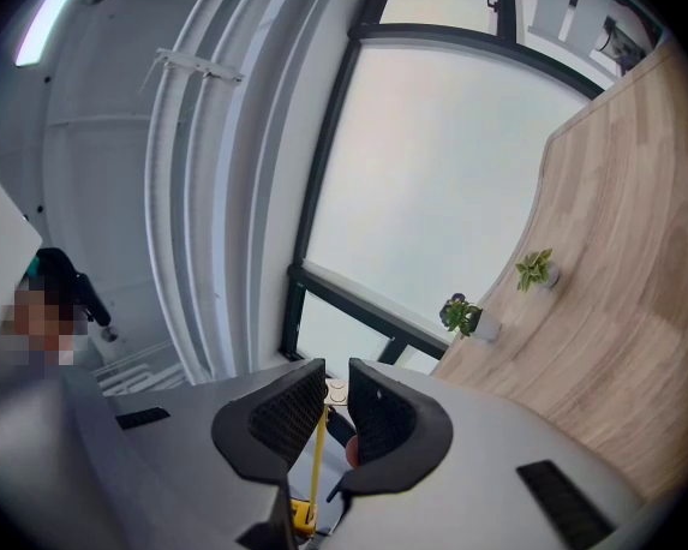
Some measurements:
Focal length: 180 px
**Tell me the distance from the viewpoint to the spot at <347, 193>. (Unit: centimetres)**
Approximately 102.5 centimetres

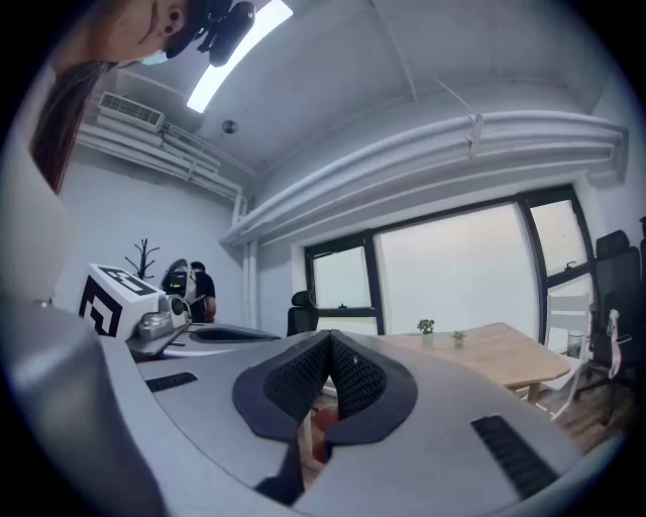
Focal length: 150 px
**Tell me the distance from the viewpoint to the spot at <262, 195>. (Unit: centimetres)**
Approximately 229.9 centimetres

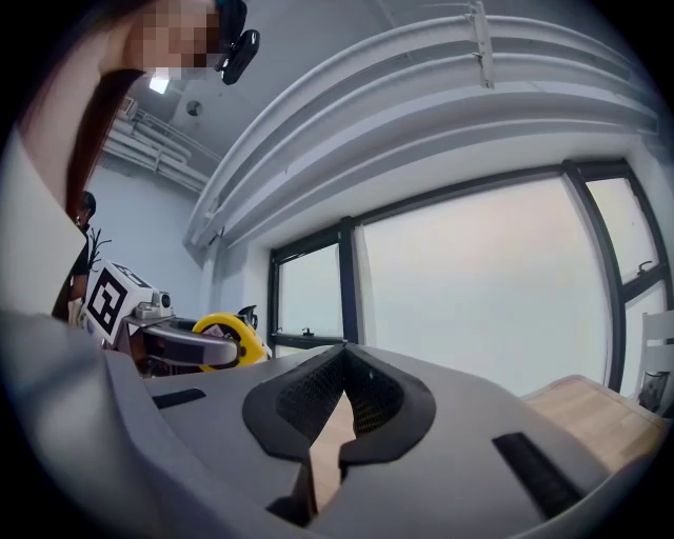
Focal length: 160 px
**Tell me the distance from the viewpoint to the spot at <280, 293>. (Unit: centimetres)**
Approximately 147.2 centimetres

